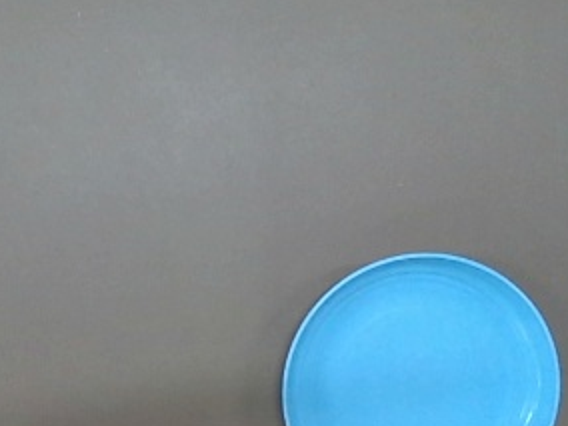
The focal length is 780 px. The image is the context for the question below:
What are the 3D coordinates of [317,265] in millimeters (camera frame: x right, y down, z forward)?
(23, 39, 571)

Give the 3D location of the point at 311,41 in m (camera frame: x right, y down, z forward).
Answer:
(0.017, -0.119, 0.572)

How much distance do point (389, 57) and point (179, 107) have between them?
0.152m

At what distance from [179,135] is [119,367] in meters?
0.174

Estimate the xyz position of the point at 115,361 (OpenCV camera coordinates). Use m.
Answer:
(-0.124, 0.108, 0.552)

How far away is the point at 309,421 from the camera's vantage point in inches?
22.03

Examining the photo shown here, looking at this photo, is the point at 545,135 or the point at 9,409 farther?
the point at 545,135

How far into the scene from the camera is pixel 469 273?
1.865 feet

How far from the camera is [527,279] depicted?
1.931 ft

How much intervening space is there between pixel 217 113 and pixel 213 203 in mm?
64

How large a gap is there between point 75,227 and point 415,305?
0.252 meters

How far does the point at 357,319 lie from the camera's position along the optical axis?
0.569 m

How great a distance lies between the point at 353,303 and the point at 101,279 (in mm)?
183

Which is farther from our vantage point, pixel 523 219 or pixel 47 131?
pixel 523 219

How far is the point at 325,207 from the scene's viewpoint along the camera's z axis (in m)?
0.572

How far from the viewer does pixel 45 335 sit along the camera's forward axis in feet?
1.792

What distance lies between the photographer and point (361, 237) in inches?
22.62

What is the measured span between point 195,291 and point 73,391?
11.7cm

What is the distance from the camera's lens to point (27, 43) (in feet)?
1.800

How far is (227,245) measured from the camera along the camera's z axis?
563 millimetres

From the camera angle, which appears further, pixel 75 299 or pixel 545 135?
pixel 545 135
